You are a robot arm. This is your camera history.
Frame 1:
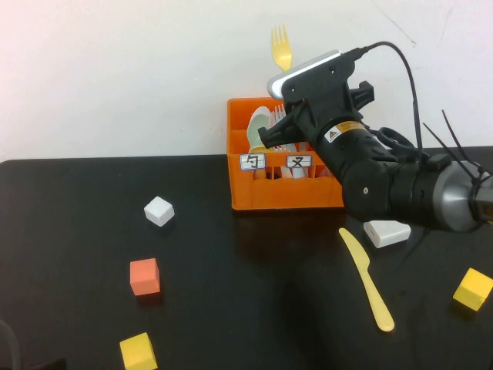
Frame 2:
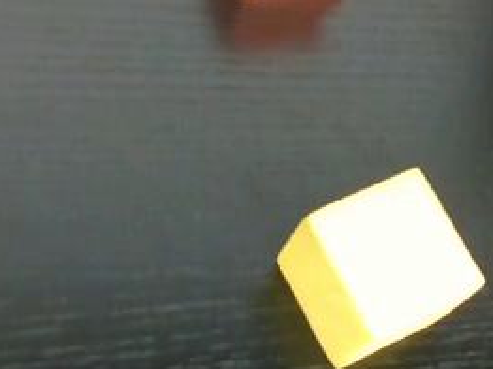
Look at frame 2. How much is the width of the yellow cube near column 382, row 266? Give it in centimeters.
5

